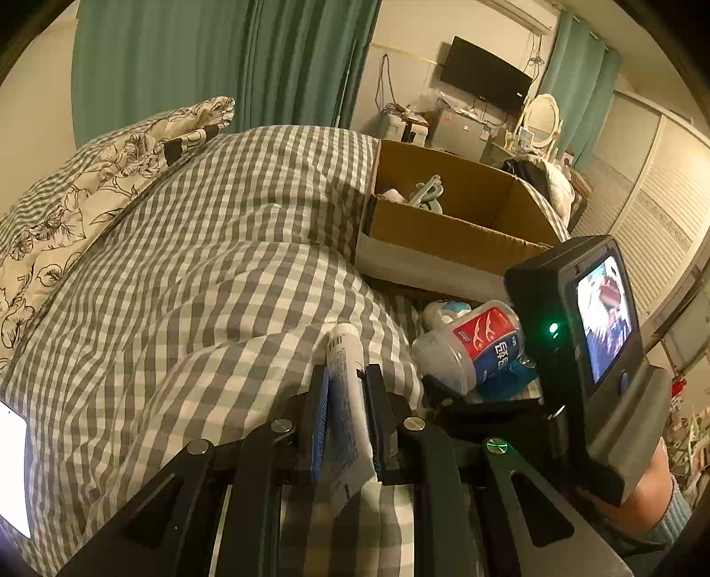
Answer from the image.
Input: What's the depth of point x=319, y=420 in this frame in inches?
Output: ~3.2 in
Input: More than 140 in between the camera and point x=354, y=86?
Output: No
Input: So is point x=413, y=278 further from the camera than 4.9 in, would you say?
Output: Yes
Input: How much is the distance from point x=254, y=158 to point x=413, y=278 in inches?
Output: ~11.0 in
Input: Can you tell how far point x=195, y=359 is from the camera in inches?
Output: ~5.9 in
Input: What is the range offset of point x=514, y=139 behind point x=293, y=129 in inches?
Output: ~46.3 in
